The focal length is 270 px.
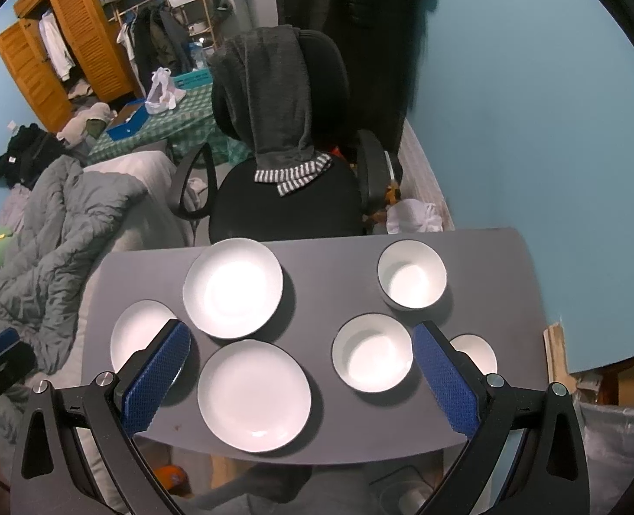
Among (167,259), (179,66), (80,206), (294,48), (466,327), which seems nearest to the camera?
(466,327)

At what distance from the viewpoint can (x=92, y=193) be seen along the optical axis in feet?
2.583

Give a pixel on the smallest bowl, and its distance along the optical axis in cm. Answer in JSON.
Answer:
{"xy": [476, 351], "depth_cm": 31.2}

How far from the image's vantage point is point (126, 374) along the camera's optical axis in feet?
0.193

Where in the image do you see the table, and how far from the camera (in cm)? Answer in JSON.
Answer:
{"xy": [313, 314], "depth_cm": 40.0}

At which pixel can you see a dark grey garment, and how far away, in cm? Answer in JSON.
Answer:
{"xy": [269, 93], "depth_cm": 66.3}

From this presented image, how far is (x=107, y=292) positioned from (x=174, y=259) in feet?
0.602

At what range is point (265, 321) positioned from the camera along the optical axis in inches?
14.37

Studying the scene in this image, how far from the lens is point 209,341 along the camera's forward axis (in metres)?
0.385

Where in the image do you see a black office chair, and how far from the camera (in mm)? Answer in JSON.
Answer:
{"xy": [287, 202], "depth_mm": 764}

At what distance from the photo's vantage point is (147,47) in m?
1.161

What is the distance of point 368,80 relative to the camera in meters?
0.830

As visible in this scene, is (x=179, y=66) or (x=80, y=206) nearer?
(x=80, y=206)

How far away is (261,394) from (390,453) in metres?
0.211

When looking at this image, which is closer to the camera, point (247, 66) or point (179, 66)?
point (247, 66)

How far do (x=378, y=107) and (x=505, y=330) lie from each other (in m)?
0.943

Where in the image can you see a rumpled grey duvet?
[61,236]

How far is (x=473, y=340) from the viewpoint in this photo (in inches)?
12.33

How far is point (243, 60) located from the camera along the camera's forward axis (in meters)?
0.576

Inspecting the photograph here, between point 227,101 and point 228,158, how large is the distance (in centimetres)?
84.4

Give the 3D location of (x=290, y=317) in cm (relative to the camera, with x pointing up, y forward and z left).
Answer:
(-9.2, 40.0, 4.1)

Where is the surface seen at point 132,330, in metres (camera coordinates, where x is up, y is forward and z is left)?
(-0.134, 0.379, 0.325)
